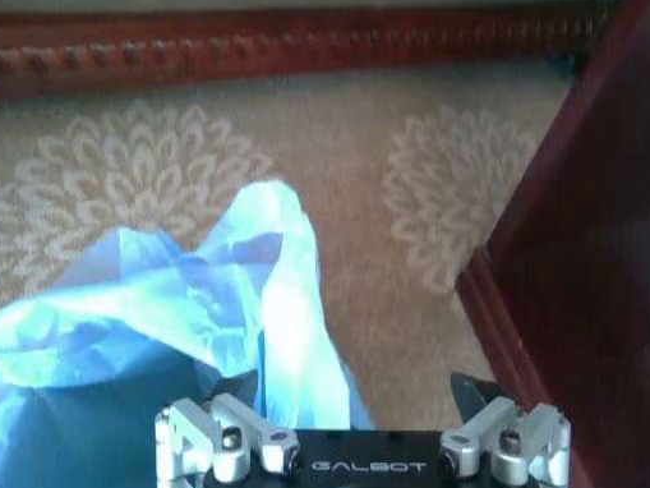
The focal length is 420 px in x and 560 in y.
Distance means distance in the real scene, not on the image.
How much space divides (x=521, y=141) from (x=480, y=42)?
0.18 metres

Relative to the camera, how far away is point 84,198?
0.62 meters

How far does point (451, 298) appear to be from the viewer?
0.65 metres

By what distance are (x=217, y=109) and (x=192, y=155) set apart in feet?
0.33

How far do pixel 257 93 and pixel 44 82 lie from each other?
343mm

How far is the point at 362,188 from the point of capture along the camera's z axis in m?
0.73

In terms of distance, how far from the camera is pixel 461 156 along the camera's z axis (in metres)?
0.82

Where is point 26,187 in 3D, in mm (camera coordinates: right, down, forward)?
(-438, -63, 617)

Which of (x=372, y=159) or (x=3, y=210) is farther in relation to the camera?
(x=372, y=159)

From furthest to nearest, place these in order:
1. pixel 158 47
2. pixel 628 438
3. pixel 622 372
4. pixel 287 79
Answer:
1. pixel 287 79
2. pixel 158 47
3. pixel 622 372
4. pixel 628 438

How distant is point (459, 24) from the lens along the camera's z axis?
797 mm

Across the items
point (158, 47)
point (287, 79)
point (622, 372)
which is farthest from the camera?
point (287, 79)

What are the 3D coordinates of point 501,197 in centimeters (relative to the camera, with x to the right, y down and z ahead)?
(33.8, -6.7, 78.7)

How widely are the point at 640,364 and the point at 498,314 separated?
20.9 centimetres

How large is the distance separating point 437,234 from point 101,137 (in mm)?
569

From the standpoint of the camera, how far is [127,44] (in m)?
0.60

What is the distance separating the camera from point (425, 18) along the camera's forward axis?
76.6cm

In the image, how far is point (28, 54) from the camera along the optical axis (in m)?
0.57

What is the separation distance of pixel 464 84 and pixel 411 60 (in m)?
0.21

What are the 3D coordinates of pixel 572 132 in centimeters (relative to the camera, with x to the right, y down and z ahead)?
(27.8, -9.4, 45.8)

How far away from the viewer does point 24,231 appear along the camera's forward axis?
0.58 m

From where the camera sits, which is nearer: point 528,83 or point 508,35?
point 508,35
